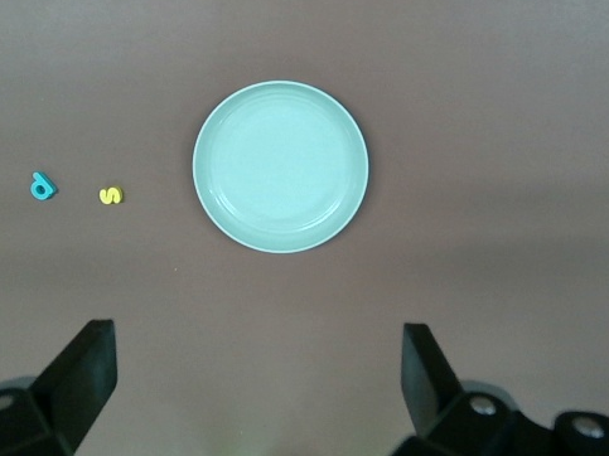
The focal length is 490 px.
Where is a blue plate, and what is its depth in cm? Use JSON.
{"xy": [280, 166], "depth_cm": 57.0}
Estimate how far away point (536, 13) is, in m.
0.534
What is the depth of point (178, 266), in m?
0.601
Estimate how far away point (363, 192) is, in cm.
55.3
